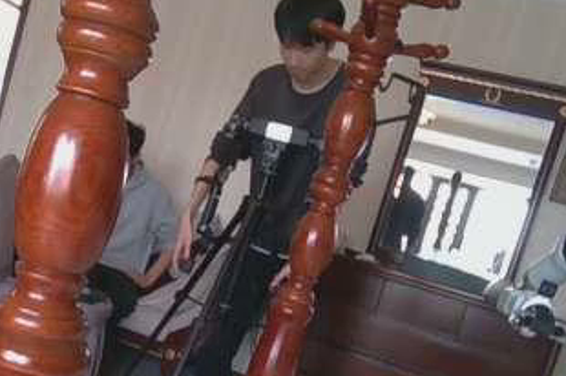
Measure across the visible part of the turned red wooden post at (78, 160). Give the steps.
Actual span ≈ 7.1 cm
Endpoints: (30, 150), (124, 171)
Span in the image = √((124 − 30)² + (171 − 150)²) = 96 px
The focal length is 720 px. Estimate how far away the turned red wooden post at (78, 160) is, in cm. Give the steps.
Depth = focal length × actual span ÷ span in the image = 720 × 7.1 ÷ 96 = 53.2 cm
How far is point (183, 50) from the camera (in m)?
4.01
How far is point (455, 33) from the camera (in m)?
3.52
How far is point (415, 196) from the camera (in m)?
3.54
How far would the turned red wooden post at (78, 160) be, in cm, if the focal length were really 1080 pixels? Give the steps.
Depth = focal length × actual span ÷ span in the image = 1080 × 7.1 ÷ 96 = 79.9 cm
